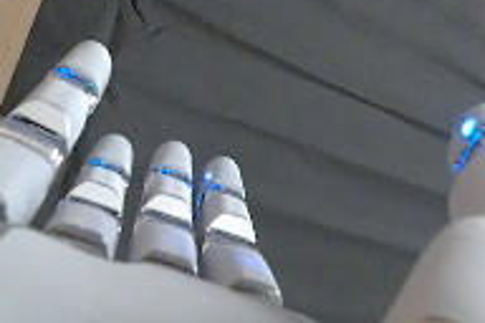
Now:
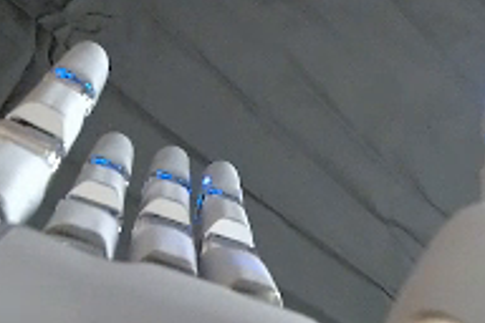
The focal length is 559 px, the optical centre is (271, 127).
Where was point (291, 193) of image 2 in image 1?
[394, 86]
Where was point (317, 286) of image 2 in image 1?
[439, 173]
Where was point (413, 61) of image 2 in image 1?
out of view
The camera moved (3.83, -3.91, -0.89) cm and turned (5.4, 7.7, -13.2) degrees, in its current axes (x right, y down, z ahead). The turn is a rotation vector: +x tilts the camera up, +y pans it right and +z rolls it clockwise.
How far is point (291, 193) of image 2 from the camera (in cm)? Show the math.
Match in image 1: (394, 86)
Lens distortion: small, but non-square pixels can throw off triangulation
Depth ≈ 83.0 cm
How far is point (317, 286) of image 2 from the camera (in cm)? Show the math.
Match in image 1: (439, 173)
Lens distortion: small, but non-square pixels can throw off triangulation
Depth ≈ 83.5 cm
